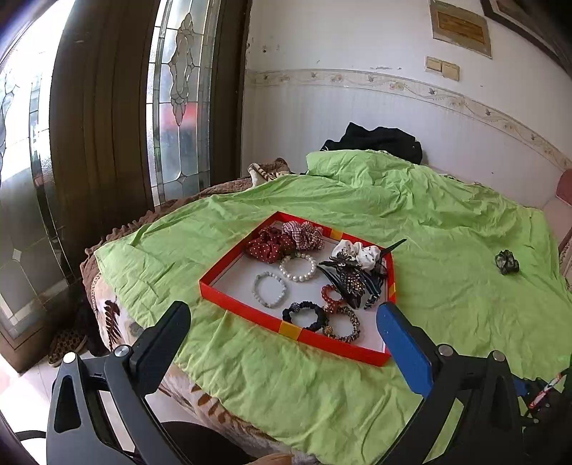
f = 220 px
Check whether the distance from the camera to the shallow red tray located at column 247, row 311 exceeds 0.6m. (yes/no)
No.

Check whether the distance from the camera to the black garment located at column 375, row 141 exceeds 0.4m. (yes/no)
Yes.

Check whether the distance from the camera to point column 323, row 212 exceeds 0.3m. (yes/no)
Yes.

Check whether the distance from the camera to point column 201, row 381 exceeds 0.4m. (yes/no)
No.

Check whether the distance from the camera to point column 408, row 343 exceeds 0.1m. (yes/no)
No.

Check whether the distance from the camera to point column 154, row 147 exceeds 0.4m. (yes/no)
Yes.

